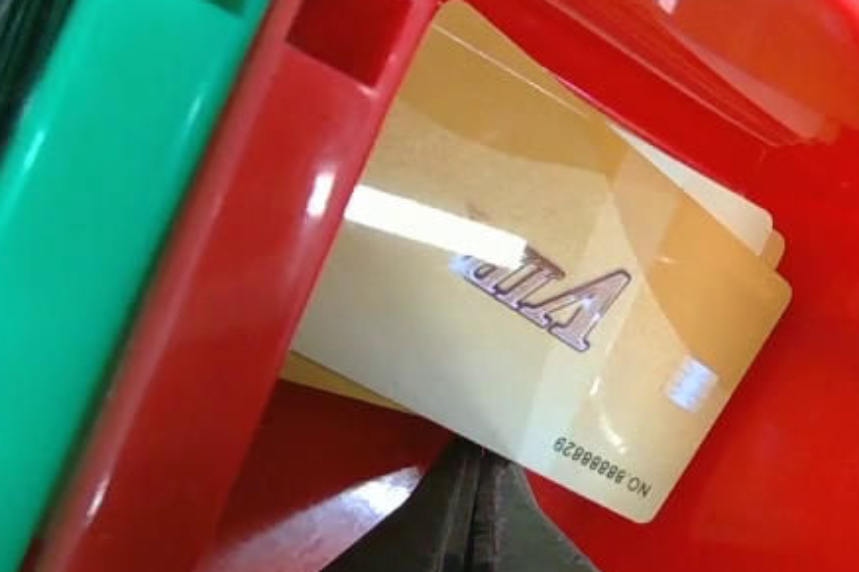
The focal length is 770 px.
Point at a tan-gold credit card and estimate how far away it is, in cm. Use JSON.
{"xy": [525, 287], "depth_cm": 12.2}
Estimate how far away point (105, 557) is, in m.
0.06
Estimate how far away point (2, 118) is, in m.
0.09
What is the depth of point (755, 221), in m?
0.14
